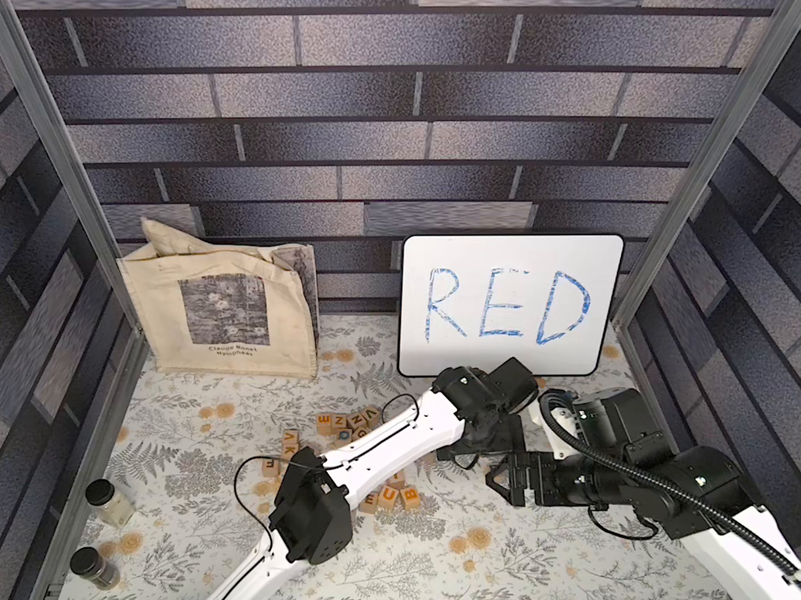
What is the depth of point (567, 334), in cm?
101.5
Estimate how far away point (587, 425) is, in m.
0.552
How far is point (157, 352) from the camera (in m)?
1.095
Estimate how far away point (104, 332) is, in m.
1.128
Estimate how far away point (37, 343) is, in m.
0.881
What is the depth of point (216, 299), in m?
0.999
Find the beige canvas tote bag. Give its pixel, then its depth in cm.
(199, 304), 100.8 cm
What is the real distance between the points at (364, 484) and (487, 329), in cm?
54.5
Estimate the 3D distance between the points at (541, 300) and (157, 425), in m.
0.813
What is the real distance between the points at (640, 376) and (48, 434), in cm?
126.6
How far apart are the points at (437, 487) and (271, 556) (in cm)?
42.2
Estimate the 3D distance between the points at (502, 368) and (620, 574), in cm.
45.2
